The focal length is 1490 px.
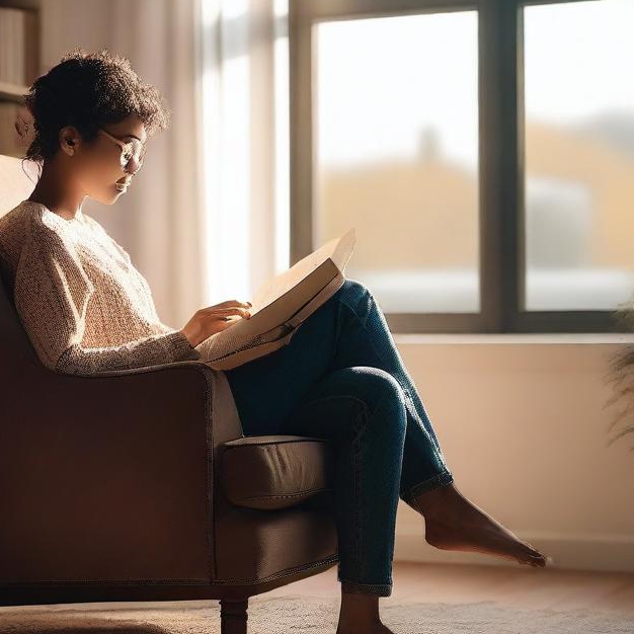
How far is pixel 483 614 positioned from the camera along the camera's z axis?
3.26 metres

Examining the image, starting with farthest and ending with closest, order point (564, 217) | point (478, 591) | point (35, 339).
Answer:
point (564, 217) → point (478, 591) → point (35, 339)

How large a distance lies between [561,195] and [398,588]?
1371 mm

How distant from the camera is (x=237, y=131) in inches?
165

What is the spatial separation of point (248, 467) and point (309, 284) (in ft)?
1.05

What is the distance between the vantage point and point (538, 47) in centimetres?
443

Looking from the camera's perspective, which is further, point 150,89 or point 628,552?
point 628,552

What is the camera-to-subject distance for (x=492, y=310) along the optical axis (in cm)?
443

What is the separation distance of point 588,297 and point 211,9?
1.39 metres

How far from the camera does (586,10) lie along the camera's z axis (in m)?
4.39

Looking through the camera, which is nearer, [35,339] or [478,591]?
[35,339]

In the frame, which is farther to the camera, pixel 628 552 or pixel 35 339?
pixel 628 552

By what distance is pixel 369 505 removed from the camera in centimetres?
258

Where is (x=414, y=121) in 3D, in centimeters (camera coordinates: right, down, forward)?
(30, -60, 456)

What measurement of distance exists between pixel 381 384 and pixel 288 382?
0.19 meters

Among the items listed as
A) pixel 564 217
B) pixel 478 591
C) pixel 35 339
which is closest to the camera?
pixel 35 339

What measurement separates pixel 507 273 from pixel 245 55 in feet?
3.31

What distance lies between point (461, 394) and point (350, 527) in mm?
1661

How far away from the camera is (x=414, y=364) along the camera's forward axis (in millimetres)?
4232

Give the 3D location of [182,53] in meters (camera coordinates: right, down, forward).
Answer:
(-0.38, -0.75, 4.21)

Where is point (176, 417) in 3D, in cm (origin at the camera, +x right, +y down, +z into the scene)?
(-24, 17, 251)

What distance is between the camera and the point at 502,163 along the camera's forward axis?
441cm

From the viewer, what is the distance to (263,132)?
13.7 feet
